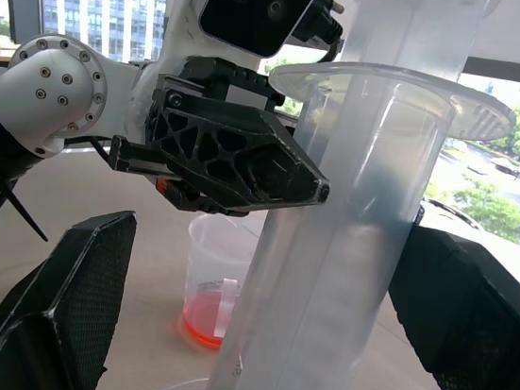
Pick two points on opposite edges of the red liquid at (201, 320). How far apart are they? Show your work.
Real span ≈ 3.9 cm
Endpoints: (201, 292), (201, 343)
Span in the image = 343 - 292 = 51 px
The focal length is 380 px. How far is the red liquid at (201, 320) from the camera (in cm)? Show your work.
Distance = focal length * real span / span in the image = 380 * 3.9 / 51 = 29.1 cm
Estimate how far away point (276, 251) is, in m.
0.093
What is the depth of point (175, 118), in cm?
11.9
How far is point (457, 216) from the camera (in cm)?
59.4
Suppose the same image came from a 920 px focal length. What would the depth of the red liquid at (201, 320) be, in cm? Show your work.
Distance = focal length * real span / span in the image = 920 * 3.9 / 51 = 70.4 cm
